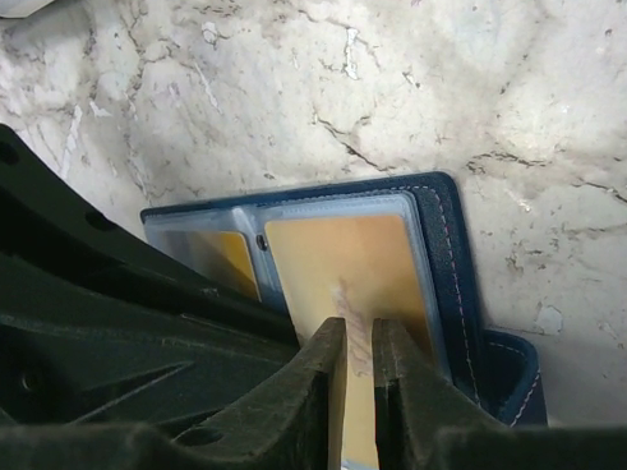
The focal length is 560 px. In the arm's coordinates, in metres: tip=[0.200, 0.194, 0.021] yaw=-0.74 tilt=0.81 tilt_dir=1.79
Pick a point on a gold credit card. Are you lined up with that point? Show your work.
Gold credit card: at (345, 257)
Going straight down, the gripper lands at: (378, 319)
Error right in the picture ≈ -0.011 m
Error up in the picture ≈ 0.015 m
Picture right, in the arm's axes = (cos(yaw), sin(yaw)) = (cos(-0.74), sin(-0.74)) = (0.738, -0.674)
Picture up, in the arm's axes = (-sin(yaw), cos(yaw)) = (0.674, 0.738)
Move = error right × picture right + error up × picture up = -0.011 × (0.738, -0.674) + 0.015 × (0.674, 0.738) = (0.002, 0.018) m
Target = tip + move = (0.200, 0.194) + (0.002, 0.018) = (0.202, 0.212) m
Distance to move = √(0.002² + 0.018²) = 0.018 m
Lined up (within 0.02 m)? 0.018 < 0.02, so yes
